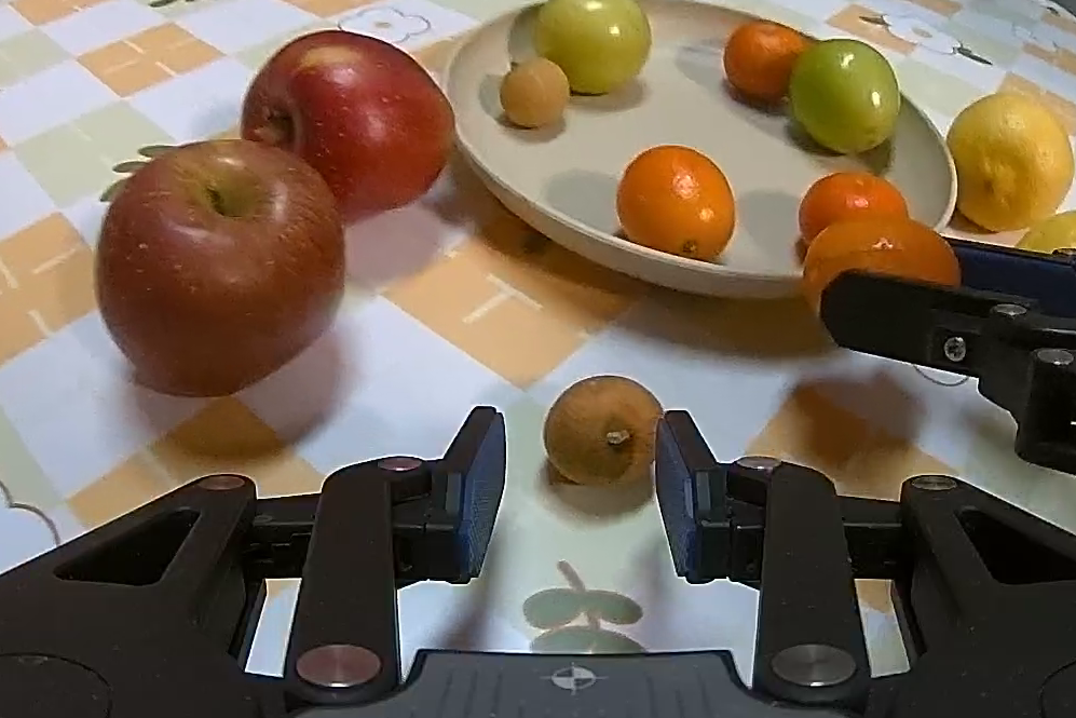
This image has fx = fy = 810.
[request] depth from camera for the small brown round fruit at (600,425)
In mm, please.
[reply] 167
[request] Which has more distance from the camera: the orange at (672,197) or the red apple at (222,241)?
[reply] orange
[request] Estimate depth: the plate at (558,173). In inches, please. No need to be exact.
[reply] 11
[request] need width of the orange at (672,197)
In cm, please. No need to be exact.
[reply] 4
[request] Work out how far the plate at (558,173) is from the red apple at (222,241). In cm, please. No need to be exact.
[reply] 14
